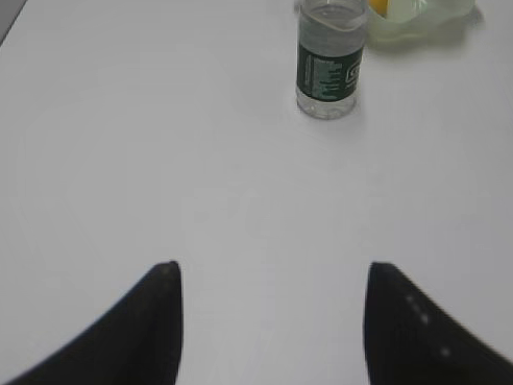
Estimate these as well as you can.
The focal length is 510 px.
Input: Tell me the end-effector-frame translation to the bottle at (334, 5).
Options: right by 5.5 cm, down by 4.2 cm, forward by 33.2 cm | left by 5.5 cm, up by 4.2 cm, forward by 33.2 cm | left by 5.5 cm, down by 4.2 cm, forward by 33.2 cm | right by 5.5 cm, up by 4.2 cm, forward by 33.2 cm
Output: right by 5.5 cm, up by 4.2 cm, forward by 33.2 cm
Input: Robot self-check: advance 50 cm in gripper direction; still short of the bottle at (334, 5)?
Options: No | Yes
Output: No
